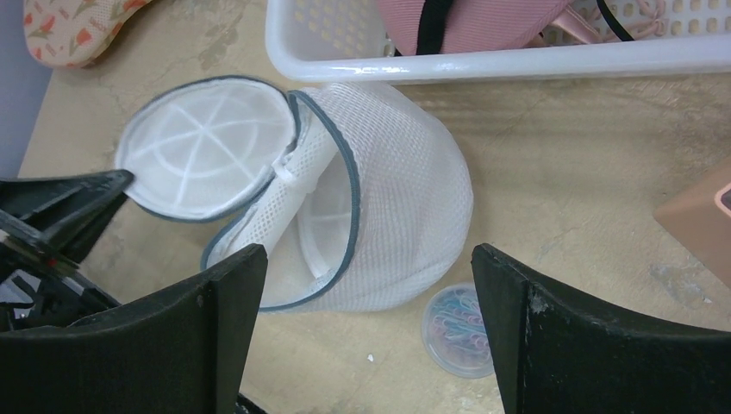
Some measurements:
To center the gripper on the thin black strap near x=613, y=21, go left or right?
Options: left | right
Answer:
right
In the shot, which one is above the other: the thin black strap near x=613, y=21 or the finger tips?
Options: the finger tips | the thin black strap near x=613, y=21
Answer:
the thin black strap near x=613, y=21
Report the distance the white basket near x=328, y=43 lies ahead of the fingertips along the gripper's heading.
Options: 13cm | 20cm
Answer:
20cm
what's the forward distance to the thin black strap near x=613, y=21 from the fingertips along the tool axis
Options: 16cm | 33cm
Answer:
16cm
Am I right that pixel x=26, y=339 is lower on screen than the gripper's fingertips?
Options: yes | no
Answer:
yes
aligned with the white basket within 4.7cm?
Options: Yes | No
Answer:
Yes
